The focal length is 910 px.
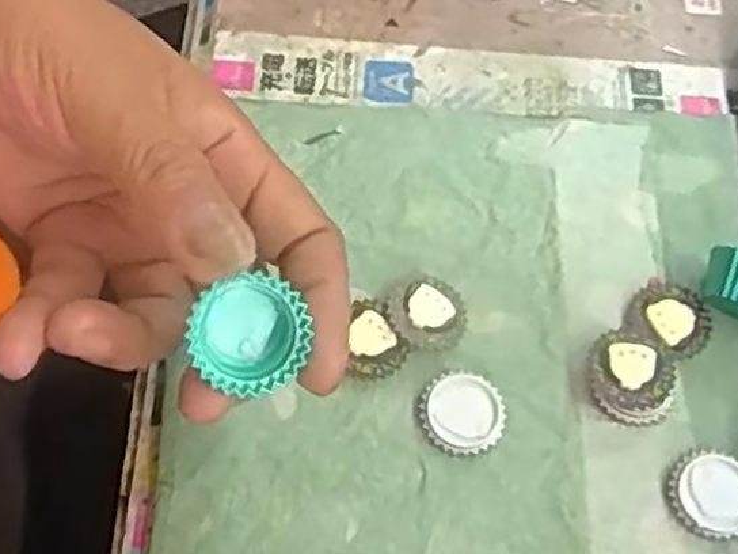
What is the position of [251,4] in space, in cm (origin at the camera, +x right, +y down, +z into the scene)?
(-4.9, -11.3, 37.5)

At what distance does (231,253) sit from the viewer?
8.72 inches

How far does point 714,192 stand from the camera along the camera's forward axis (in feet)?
1.16

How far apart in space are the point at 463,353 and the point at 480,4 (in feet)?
0.52

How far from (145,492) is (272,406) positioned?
0.162ft

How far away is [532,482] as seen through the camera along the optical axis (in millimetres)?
301

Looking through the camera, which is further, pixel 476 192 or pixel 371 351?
pixel 476 192

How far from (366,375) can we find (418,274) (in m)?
0.04

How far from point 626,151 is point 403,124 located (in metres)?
0.09

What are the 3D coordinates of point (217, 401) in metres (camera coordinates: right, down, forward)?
(-0.039, 0.032, 0.235)

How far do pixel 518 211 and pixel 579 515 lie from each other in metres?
0.11

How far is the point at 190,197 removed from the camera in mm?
223

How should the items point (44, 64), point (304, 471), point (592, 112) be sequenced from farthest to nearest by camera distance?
point (592, 112)
point (304, 471)
point (44, 64)

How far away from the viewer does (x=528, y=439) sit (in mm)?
307

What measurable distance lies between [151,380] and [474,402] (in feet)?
0.36

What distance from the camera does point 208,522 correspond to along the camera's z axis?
28.5cm

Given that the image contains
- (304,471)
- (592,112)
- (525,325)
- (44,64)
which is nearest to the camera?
(44,64)

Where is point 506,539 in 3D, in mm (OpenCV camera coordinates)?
(44, 84, 293)

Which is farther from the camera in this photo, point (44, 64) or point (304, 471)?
point (304, 471)

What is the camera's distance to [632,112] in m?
0.37

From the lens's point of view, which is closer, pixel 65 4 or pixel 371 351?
pixel 65 4

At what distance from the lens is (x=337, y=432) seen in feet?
0.99

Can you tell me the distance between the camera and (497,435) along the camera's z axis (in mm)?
303
